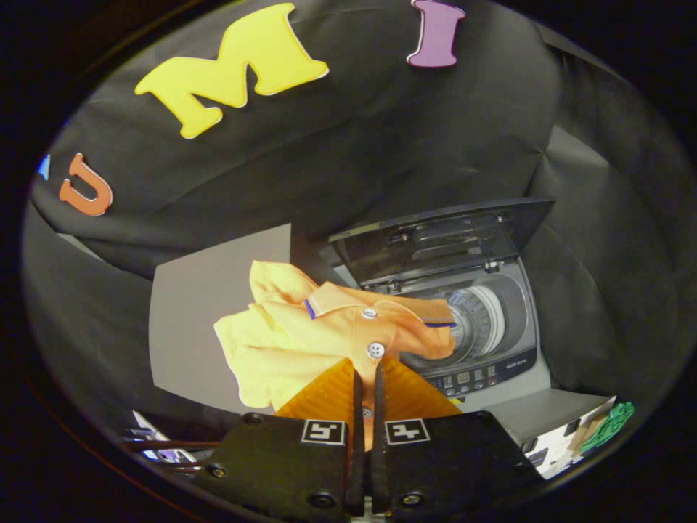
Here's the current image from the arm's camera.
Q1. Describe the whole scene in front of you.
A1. A yellow-orange shirt with large buttons is at your gripper, partly over a small top-loading washing machine whose lid is up. A plain grey panel is to the left of the machine. Black material covers the background, with colourful letters including a yellow M, a purple I and an orange U.

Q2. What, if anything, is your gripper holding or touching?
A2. It appears to be gripping a yellow-orange shirt by its buttoned front.

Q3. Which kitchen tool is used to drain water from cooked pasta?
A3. A colander

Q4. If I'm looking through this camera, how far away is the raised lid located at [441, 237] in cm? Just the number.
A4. 34.5

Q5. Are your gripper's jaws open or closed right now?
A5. Mostly closed

